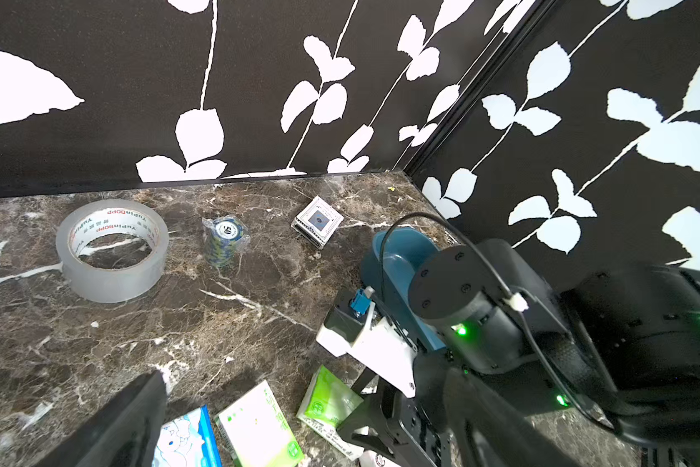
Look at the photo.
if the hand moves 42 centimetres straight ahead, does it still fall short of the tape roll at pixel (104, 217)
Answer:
no
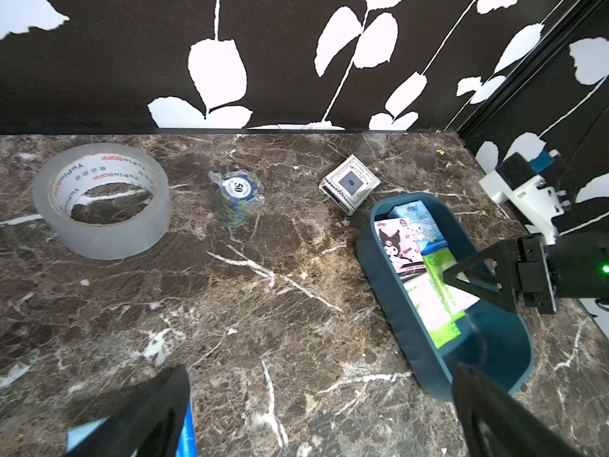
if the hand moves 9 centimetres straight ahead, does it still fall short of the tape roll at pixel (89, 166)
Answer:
yes
